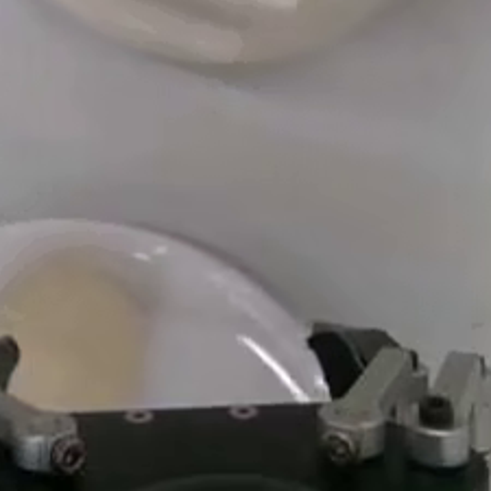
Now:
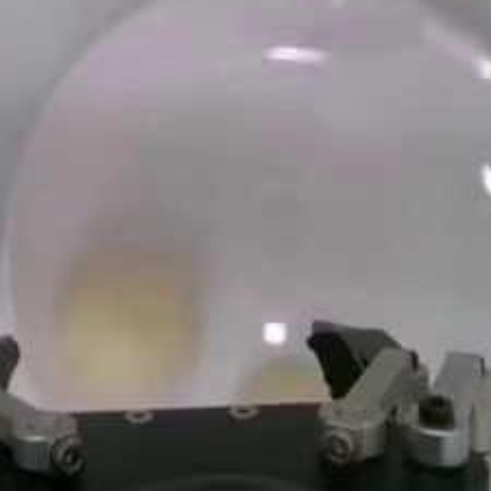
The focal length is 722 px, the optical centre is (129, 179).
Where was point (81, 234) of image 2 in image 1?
out of view
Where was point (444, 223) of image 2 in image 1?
out of view
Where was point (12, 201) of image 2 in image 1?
out of view
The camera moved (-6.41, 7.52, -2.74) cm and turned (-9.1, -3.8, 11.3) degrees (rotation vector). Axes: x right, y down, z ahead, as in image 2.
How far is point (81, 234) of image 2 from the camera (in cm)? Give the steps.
In image 1: out of view, so can't triangulate
Depth ~ 40.8 cm
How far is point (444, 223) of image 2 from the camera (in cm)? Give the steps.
In image 1: out of view, so can't triangulate
Depth ~ 41.3 cm
